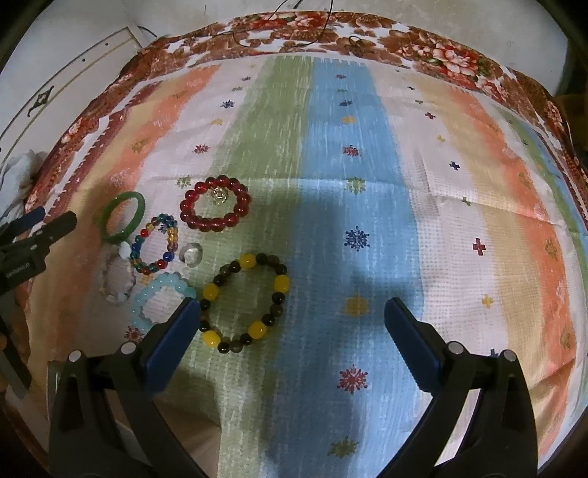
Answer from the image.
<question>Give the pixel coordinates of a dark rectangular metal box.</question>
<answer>No dark rectangular metal box in this image.</answer>
